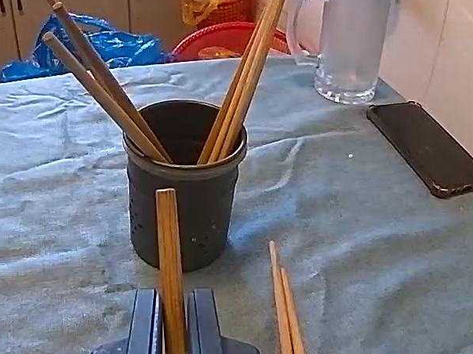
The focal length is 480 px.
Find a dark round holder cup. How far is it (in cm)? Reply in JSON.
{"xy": [180, 125], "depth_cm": 35.0}
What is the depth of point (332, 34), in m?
0.535
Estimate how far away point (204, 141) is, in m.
0.354
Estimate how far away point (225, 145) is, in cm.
32.4
